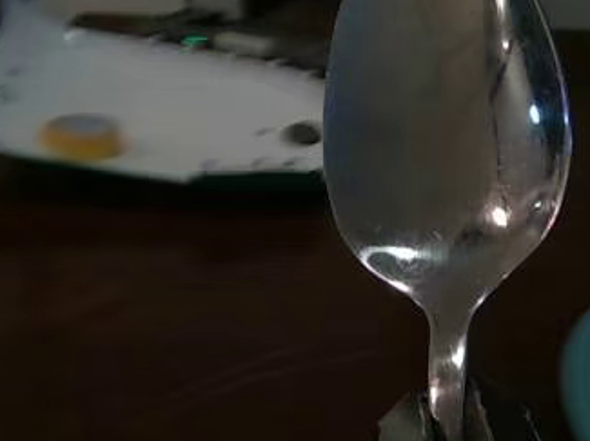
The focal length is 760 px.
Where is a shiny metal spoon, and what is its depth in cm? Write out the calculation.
Position in the image: (447, 129)
Edge pixels: (329, 189), (563, 189)
Size in pixels = 563 - 329 = 234 px
Actual size: about 4.0 cm
Distance = focal length * actual size / size in pixels = 760 * 4.0 / 234 = 13.0 cm
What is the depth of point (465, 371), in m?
0.115
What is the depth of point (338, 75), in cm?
12.8
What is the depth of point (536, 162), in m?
0.118
